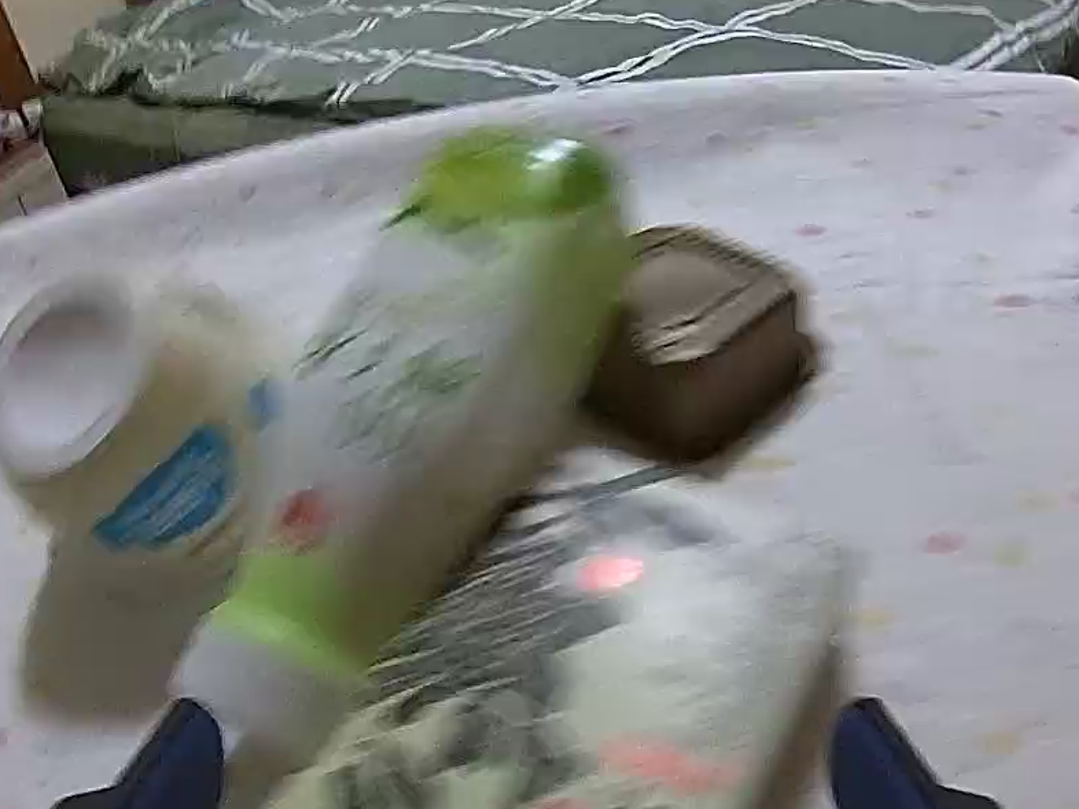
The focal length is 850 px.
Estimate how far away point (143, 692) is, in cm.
19.8
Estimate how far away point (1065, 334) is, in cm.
23.1
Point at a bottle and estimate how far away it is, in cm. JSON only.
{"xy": [437, 386], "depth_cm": 16.3}
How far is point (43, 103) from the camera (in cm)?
171.7
